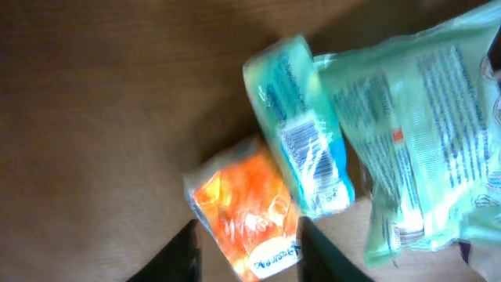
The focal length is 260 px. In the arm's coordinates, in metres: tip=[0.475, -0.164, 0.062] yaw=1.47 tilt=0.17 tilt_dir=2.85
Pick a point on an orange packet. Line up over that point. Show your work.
Orange packet: pixel (244, 207)
Going straight down, the gripper lands at: (247, 189)
Gap right in the picture ≈ -0.002 m
Gap up in the picture ≈ -0.011 m
Picture right, in the arm's axes = (cos(yaw), sin(yaw)) = (cos(1.47), sin(1.47)) = (0.101, 0.995)
Picture up, in the arm's axes = (-sin(yaw), cos(yaw)) = (-0.995, 0.101)
Move = gap right × picture right + gap up × picture up = -0.002 × (0.101, 0.995) + (-0.011) × (-0.995, 0.101) = (0.011, -0.003) m
New position = tip + move = (0.475, -0.164) + (0.011, -0.003) = (0.486, -0.167) m
Distance to move = √(0.011² + (-0.003)²) = 0.011 m
Lined up before moving (within 0.02 m)? 0.011 < 0.02, so yes
